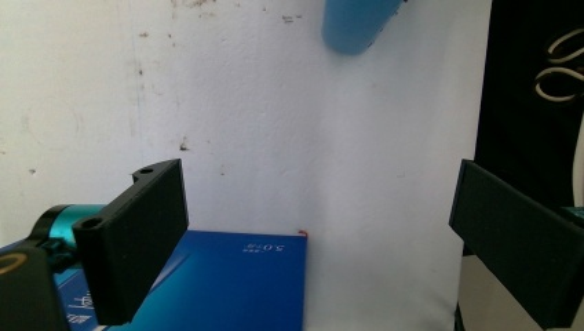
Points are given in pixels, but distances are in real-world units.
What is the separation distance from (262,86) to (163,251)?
196 mm

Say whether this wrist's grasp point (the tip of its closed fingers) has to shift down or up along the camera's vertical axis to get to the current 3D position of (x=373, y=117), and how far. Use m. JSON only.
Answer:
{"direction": "up", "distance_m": 0.049}

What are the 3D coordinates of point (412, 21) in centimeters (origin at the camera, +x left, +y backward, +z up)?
(-9.7, -24.1, 11.7)

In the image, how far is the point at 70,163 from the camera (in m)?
0.285

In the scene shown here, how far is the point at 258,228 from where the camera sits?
0.924ft

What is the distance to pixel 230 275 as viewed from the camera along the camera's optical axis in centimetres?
21.1

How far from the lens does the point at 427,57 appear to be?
0.245 m

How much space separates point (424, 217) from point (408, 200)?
0.022m

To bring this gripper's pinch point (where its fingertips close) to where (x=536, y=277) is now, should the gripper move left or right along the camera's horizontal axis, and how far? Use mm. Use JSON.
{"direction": "right", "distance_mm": 46}

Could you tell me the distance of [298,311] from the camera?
17.6cm

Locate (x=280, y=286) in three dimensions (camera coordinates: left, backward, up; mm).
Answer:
(8, -200, -80)

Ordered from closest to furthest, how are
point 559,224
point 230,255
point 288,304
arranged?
point 559,224 < point 288,304 < point 230,255

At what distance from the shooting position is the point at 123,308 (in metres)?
0.068

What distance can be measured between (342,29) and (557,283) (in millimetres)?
181

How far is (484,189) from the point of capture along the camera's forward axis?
0.273 ft

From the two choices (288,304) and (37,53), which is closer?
(288,304)

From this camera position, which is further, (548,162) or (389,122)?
(548,162)

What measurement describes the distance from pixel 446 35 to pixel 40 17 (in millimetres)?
350

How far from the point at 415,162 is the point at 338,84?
95mm

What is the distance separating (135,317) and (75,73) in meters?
0.226

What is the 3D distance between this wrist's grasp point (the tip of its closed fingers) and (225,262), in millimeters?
146

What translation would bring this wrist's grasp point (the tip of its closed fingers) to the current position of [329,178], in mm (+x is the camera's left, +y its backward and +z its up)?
(-24, -155, -4)

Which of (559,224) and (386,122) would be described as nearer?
(559,224)

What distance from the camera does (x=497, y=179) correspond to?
7.9cm

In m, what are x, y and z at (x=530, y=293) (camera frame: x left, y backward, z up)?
(-0.056, -0.069, -0.030)

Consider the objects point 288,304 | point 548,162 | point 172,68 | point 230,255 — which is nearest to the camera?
point 288,304

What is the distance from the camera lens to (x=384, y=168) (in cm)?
26.4
